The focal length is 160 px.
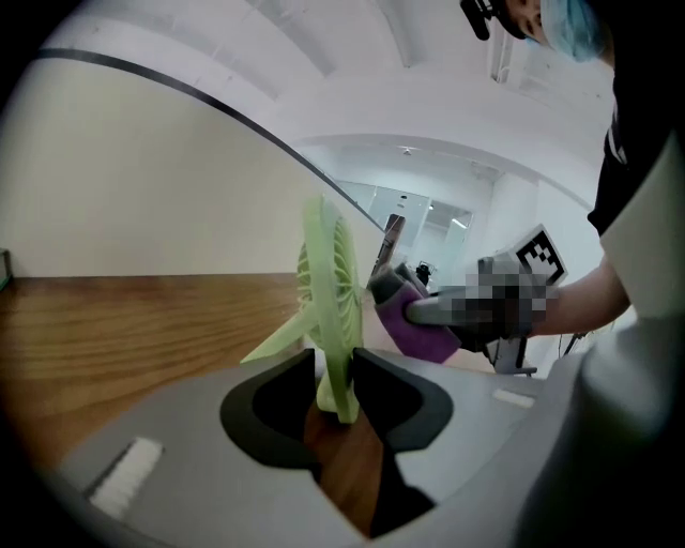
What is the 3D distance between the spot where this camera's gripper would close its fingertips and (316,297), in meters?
0.048

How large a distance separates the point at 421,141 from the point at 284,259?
218.5 cm

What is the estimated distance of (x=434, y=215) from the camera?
133.94 inches

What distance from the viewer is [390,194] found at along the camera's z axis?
3.663 m

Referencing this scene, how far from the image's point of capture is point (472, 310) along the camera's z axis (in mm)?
129

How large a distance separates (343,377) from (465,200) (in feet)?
12.835

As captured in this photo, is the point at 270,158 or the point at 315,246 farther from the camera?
the point at 270,158

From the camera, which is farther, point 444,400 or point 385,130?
point 385,130

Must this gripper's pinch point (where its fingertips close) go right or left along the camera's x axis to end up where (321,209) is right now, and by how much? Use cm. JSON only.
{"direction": "left", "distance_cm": 2.1}

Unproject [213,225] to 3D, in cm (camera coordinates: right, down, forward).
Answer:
(-20.3, -7.4, 21.0)

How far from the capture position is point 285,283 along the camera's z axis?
0.336 meters

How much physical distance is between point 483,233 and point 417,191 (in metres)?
1.675

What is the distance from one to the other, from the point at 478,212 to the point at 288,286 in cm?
387.7

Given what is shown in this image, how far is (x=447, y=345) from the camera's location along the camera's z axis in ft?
0.483

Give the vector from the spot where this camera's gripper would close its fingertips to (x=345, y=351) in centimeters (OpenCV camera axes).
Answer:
(-0.6, 0.0, -0.9)

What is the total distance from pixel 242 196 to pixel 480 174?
3773 millimetres

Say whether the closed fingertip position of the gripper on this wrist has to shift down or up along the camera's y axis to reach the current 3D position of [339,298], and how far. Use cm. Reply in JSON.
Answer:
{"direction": "up", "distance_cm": 3.7}

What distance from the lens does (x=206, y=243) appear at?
0.210m

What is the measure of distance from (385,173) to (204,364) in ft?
13.785

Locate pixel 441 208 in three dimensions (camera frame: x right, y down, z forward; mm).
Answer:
(2270, -1474, 3221)

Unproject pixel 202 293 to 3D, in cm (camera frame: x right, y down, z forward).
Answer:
(-19.0, 2.9, 17.9)

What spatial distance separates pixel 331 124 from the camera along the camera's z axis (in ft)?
6.396

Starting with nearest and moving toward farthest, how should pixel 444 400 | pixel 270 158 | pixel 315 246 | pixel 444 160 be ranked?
pixel 444 400
pixel 315 246
pixel 270 158
pixel 444 160

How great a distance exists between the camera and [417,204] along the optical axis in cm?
339.6

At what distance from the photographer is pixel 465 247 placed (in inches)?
114.85

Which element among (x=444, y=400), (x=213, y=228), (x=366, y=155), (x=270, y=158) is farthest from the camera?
(x=366, y=155)

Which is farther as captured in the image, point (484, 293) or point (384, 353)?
point (484, 293)
